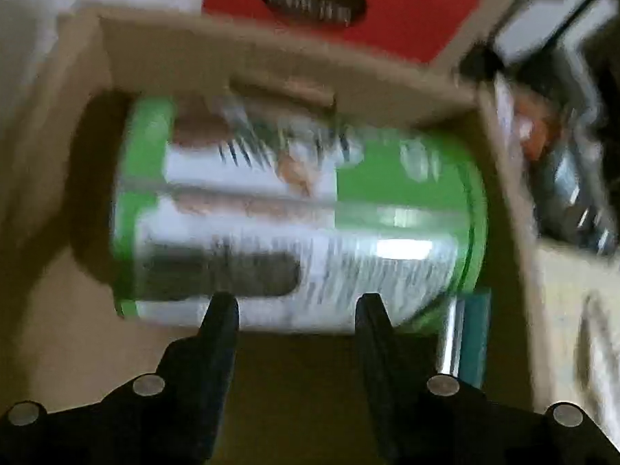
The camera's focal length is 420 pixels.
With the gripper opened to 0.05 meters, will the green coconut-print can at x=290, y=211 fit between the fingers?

No.

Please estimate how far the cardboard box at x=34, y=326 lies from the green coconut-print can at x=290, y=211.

Roughly 0.117 meters.

